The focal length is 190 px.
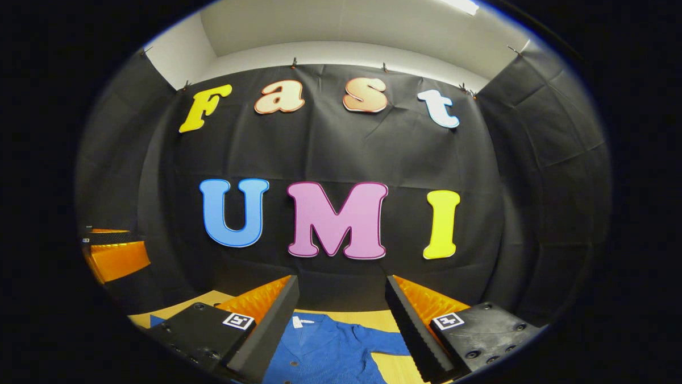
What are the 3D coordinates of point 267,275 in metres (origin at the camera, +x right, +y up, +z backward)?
(-0.287, -0.364, -0.597)

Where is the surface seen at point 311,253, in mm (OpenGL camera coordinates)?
(-105, -248, -610)

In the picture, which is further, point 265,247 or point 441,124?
point 441,124

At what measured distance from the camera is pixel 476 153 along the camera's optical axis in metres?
0.696

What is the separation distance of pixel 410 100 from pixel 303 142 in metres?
0.562

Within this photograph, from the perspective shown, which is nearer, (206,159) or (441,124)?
(206,159)

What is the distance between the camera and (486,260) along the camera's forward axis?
2.004 ft

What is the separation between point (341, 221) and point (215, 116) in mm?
784

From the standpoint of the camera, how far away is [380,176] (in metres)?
0.650

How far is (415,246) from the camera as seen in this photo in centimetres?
62.2

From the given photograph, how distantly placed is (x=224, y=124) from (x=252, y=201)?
43.5 centimetres

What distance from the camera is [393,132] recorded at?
0.683m

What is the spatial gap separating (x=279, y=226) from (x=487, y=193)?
93.7cm

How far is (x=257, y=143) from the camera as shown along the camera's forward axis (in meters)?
0.641

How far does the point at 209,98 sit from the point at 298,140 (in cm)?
64.2

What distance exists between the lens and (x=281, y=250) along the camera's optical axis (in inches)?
23.98

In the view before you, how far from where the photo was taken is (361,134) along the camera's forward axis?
67.4 centimetres

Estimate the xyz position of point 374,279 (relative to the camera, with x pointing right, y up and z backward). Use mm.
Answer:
(129, -374, -610)

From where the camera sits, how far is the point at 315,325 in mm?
488

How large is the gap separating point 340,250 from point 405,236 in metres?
0.246

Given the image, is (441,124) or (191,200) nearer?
(191,200)
